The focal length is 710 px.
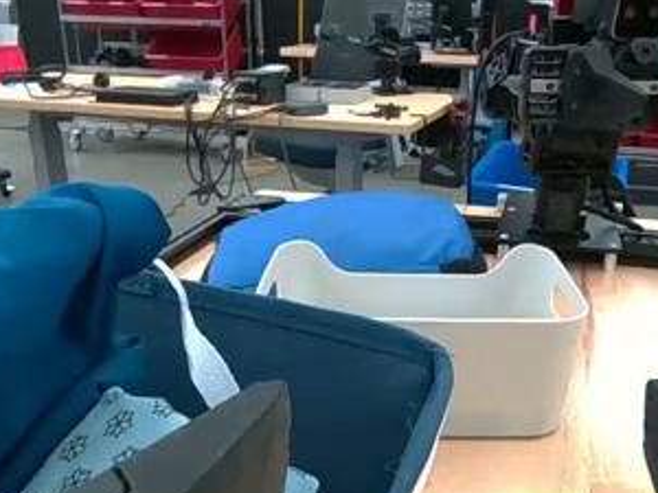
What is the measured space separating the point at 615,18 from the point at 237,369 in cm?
41.7

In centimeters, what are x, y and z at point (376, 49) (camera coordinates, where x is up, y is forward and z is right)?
(70.5, 259.2, 17.7)

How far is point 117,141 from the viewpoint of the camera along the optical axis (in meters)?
4.371

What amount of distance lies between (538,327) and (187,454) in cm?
35.1

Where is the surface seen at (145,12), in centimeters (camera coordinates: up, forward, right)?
(142.4, 456.7, -109.7)

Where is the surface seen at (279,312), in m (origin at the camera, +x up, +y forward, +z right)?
(-0.028, 0.297, -0.020)

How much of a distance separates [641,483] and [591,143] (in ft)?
1.272

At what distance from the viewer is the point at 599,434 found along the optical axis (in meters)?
0.432

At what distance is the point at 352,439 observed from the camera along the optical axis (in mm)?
279

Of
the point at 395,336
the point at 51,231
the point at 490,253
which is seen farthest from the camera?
the point at 490,253

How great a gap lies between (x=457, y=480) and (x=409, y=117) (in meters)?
1.794

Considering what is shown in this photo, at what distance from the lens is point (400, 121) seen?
2.035 meters

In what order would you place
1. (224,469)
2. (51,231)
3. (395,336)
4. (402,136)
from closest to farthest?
(224,469)
(51,231)
(395,336)
(402,136)

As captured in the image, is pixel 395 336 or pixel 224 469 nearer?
pixel 224 469

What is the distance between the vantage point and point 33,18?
17.243ft

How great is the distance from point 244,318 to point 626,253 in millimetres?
530

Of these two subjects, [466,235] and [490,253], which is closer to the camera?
[466,235]

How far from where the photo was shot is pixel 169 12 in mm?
4498

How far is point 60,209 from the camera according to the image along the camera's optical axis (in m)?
0.233

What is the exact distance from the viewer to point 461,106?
286.1cm

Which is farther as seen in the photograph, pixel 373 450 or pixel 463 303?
pixel 463 303

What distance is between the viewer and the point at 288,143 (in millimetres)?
2519

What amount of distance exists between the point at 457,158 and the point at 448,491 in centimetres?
200.4
